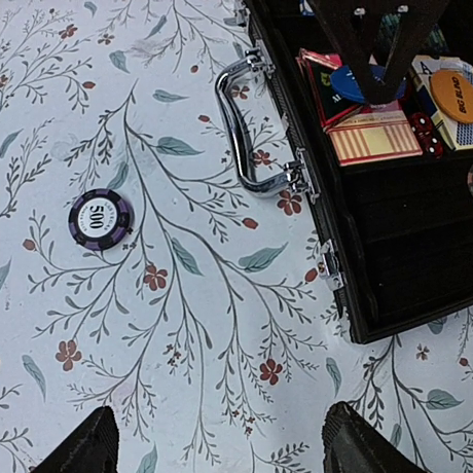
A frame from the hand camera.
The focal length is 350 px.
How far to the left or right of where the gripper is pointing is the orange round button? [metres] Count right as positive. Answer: 0.176
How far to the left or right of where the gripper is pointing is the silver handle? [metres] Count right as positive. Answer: 0.013
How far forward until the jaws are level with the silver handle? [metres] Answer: 0.169
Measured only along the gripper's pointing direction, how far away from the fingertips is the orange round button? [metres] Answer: 0.162
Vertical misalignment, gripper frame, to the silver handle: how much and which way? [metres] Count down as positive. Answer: -0.060
